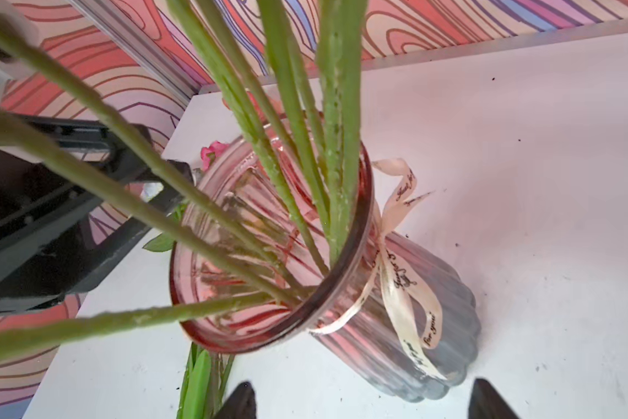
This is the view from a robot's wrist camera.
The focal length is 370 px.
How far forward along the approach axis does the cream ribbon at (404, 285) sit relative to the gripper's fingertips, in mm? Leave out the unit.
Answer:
74
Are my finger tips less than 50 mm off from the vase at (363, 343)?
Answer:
no
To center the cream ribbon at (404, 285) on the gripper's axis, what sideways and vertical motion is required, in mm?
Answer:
25 to the right; 28 down
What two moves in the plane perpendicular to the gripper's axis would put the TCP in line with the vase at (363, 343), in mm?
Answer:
6 to the right; 65 down
